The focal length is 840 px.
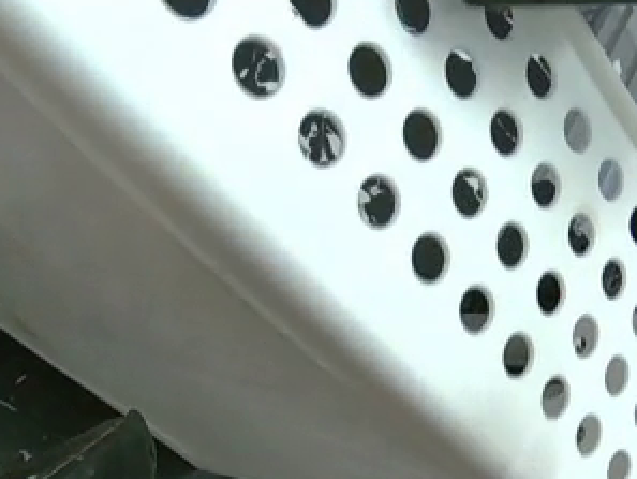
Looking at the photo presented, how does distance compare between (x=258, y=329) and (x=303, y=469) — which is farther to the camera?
(x=303, y=469)

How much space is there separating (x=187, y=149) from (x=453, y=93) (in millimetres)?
53

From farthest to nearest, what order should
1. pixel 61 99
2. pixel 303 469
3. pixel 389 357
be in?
pixel 303 469 > pixel 389 357 > pixel 61 99

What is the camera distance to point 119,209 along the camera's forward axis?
0.469ft

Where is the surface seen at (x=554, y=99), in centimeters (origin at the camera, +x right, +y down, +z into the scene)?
(4.7, -2.8, 16.8)

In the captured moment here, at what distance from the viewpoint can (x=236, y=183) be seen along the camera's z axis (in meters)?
0.13

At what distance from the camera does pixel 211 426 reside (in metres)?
0.25

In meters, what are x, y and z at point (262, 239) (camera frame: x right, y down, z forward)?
(-0.008, 0.000, 0.130)

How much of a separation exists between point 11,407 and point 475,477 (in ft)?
0.61

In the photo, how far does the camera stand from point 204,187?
12.5 cm

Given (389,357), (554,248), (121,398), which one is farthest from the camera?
(121,398)

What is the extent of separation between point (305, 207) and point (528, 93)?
5.7cm

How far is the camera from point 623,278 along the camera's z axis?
181mm

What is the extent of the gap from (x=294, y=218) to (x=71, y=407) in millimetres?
199

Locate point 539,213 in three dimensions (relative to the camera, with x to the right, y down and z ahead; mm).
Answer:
(43, -5, 164)

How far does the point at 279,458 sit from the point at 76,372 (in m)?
0.09

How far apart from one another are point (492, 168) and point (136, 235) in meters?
0.07

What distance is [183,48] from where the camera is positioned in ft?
0.40

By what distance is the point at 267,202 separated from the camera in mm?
129

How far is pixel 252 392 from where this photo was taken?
0.19 metres

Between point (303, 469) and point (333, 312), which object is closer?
point (333, 312)

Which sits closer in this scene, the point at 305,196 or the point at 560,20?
the point at 305,196

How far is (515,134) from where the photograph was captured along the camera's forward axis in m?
0.16
